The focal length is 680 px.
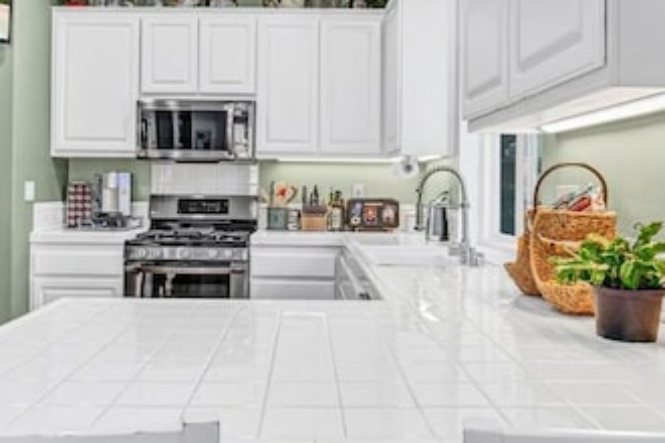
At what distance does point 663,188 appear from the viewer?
1621 mm

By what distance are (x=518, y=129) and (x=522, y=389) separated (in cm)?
127

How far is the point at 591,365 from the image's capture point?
118cm

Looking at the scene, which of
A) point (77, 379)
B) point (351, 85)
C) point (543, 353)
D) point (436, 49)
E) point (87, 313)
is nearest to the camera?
point (77, 379)

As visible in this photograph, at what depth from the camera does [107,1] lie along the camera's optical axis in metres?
4.18

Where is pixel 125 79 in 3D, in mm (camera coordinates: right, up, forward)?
(-1281, 881, 4135)

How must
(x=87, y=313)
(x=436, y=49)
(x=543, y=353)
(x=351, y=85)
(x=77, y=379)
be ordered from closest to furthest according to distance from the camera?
(x=77, y=379), (x=543, y=353), (x=87, y=313), (x=436, y=49), (x=351, y=85)

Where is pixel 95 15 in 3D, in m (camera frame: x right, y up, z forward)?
(-1.47, 1.28, 4.10)

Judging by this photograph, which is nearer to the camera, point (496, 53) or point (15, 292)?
point (496, 53)

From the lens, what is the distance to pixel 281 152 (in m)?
4.27

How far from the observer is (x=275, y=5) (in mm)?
4259

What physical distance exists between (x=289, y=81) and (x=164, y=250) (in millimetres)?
1291

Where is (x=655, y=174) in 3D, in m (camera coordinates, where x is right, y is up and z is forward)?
(0.77, 0.11, 1.66)

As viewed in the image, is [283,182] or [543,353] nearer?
[543,353]

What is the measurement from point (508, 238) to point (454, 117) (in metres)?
0.77

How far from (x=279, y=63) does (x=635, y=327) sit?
3.23 meters

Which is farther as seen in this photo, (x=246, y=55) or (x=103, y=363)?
(x=246, y=55)

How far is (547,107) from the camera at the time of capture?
1.51 metres

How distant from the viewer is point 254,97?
4.19m

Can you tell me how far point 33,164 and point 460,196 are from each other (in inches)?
97.1

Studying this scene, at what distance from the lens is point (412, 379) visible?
3.52 feet

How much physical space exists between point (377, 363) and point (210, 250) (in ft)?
9.51

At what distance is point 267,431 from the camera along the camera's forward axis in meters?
0.83
